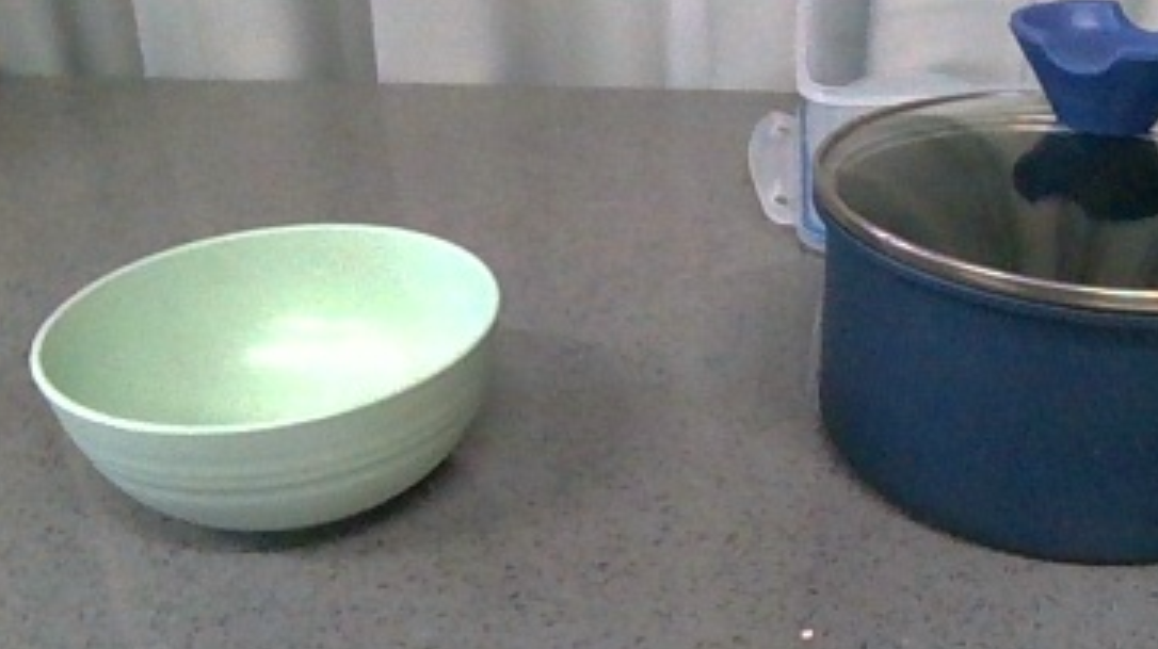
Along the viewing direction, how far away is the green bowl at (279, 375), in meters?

0.444m, roughly.

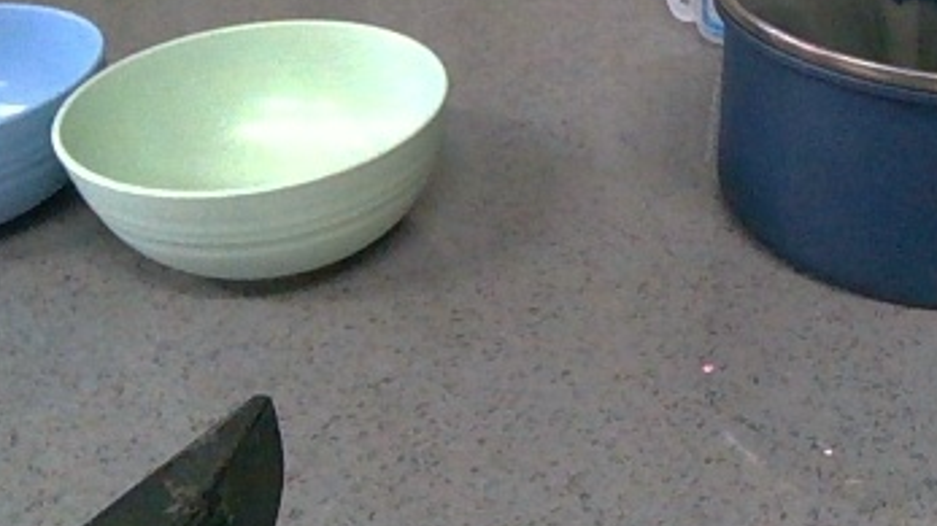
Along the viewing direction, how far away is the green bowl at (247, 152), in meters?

0.442m, roughly.

